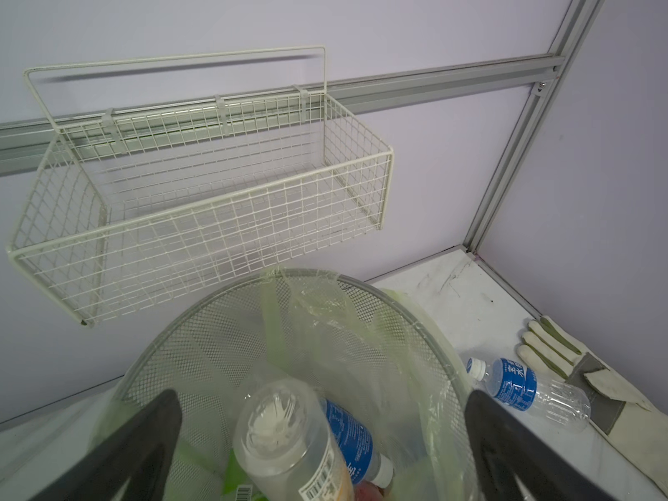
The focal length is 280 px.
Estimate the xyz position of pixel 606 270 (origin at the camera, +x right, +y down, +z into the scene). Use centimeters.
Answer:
(49.0, 3.3, 52.3)

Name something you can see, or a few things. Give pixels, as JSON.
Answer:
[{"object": "green-lined mesh bin", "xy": [210, 330]}]

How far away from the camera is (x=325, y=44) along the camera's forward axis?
316 mm

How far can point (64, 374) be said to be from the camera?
0.443 metres

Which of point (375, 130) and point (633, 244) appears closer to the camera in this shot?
point (375, 130)

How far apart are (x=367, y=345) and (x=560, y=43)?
1.810 feet

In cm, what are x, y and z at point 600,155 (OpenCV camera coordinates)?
(44.6, -14.8, 48.3)

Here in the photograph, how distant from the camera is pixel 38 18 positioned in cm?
21.1

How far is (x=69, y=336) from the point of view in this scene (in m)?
0.407

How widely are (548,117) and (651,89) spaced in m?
0.134

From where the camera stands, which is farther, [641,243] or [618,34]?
[641,243]

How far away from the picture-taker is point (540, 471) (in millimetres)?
66

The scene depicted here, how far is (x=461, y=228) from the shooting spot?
2.365 ft

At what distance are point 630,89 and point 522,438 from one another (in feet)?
1.957

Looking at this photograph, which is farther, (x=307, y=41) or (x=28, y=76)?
(x=307, y=41)

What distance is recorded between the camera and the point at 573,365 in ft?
1.718

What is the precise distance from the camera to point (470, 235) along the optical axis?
0.748 m

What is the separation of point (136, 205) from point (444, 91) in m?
0.436
